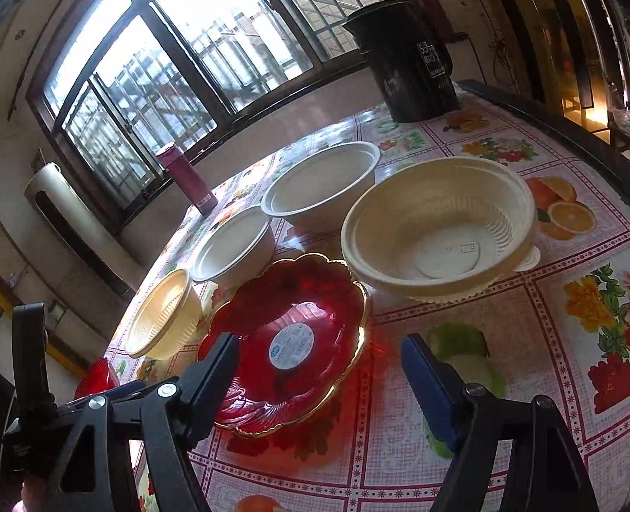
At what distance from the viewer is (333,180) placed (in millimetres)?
339

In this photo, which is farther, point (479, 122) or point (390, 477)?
point (479, 122)

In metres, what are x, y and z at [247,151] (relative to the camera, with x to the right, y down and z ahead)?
(-0.370, -0.573, 1.351)

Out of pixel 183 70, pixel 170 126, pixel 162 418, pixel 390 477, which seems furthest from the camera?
pixel 170 126

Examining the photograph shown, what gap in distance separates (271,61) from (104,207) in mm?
1711

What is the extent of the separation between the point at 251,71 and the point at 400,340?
5.061 ft

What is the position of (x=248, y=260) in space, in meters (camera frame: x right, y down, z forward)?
(-0.071, 0.004, 0.278)

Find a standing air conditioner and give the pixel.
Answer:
(73, 223)

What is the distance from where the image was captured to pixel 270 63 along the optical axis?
3.800 feet

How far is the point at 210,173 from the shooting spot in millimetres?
1441

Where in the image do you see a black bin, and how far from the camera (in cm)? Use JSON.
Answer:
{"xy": [407, 63], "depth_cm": 35.6}

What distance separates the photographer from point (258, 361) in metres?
0.216

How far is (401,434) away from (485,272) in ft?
0.324

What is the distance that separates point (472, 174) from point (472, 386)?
0.602 ft

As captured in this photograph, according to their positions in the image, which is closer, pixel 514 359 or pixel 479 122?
pixel 514 359

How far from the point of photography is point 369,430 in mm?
130

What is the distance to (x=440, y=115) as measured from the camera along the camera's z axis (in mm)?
405

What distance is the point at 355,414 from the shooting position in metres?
0.143

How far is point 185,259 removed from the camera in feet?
1.683
